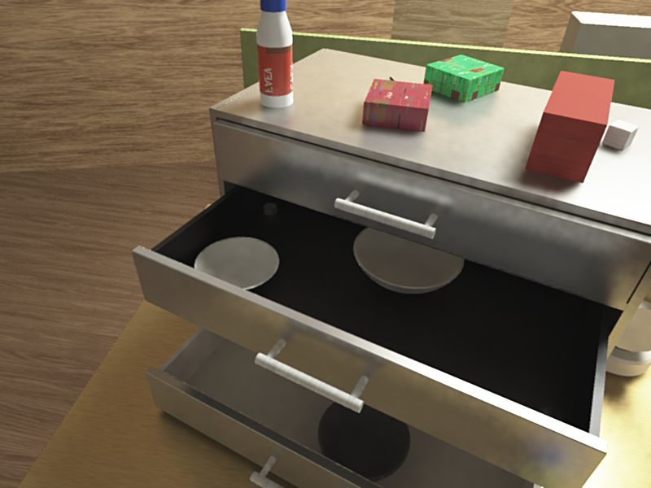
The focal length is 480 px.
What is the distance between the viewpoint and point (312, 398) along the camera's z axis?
2.293ft

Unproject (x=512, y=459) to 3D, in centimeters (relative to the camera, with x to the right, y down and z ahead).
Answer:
(16.4, 19.0, 42.3)

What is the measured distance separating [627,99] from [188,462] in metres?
1.211

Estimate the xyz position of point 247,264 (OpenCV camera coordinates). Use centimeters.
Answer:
(-10.3, 2.8, 64.1)

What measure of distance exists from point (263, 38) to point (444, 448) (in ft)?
1.865

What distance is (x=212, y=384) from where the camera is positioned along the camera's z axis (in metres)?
0.713

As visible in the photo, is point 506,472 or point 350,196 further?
point 506,472

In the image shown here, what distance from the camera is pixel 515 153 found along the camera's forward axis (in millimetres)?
532

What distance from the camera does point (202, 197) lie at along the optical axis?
113.05 inches

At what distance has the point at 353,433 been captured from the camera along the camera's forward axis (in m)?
0.653

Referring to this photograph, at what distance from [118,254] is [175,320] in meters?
1.786

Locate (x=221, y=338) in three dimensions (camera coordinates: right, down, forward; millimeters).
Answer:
(-166, 151, 770)

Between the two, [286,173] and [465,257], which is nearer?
[465,257]

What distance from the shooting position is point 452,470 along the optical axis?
0.620 meters

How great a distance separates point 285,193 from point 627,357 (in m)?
0.588

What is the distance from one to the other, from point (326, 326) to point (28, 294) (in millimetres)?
2202

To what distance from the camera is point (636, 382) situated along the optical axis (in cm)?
75.2

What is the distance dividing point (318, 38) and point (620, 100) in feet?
2.423

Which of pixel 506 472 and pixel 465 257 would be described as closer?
pixel 465 257

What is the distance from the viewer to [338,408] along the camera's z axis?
652 millimetres

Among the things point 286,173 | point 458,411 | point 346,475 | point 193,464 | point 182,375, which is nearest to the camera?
point 458,411

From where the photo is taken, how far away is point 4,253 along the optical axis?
7.919 ft

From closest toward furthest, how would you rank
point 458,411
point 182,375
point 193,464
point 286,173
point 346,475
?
point 458,411
point 346,475
point 286,173
point 193,464
point 182,375
